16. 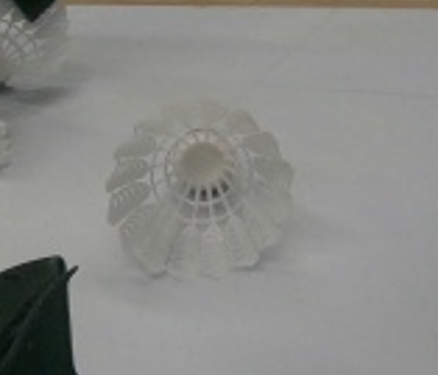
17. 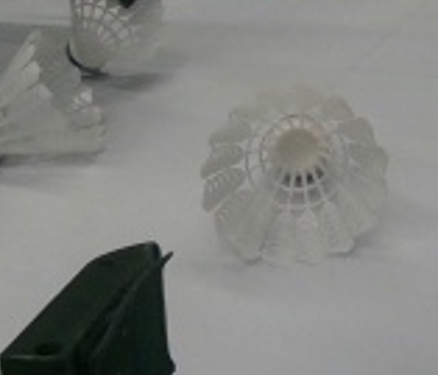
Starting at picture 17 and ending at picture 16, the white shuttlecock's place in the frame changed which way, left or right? Left
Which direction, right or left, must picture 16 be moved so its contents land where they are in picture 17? Right
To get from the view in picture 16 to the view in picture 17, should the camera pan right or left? Left
